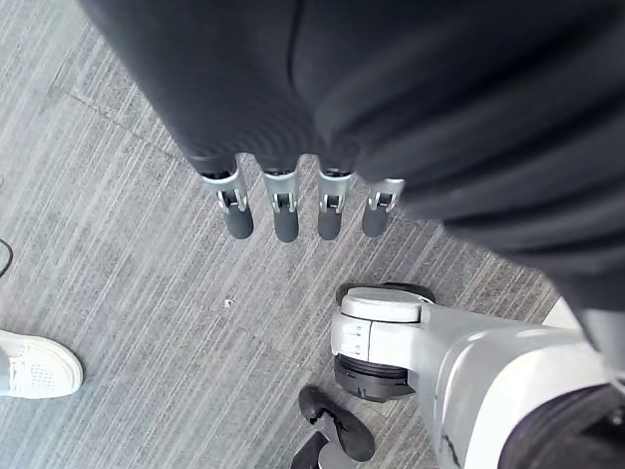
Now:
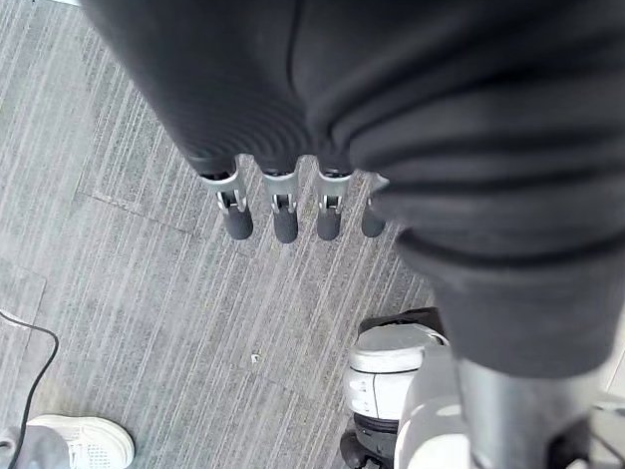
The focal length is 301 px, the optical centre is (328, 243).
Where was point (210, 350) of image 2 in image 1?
[182, 288]
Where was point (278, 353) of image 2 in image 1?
[253, 302]
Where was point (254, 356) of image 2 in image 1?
[228, 301]
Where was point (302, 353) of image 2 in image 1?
[277, 306]
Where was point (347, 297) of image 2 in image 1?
[334, 259]
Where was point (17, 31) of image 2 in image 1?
out of view
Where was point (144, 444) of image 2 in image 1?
[95, 372]
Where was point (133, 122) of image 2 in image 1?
hidden
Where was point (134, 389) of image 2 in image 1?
[91, 315]
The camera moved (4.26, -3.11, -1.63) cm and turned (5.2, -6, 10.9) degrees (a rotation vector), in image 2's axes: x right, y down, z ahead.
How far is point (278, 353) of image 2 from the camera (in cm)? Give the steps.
Match in image 1: (253, 302)
Lens distortion: small
With the camera's turn undone = (253, 302) rotated by (-5.2, 6, -10.9) degrees = (299, 340)
Parallax in x = 299 - 278 = 21 px
Pixels from centre = 299 - 328 = -29 px
Depth = (focal length · move right - pixels from centre · move ahead) / parallax = (301 · 4.26 - (-29) · (-1.63)) / 21 = (1282.26 - 47.27) / 21 = 1234.99 / 21 = 58.8 cm
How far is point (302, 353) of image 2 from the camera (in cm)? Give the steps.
Match in image 1: (277, 306)
Lens distortion: small
With the camera's turn undone = (277, 306) rotated by (-5.2, 6, -10.9) degrees = (324, 340)
Parallax in x = 324 - 302 = 22 px
Pixels from centre = 324 - 328 = -4 px
Depth = (focal length · move right - pixels from centre · move ahead) / parallax = (301 · 4.26 - (-4) · (-1.63)) / 22 = (1282.26 - 6.52) / 22 = 1275.74 / 22 = 58.0 cm
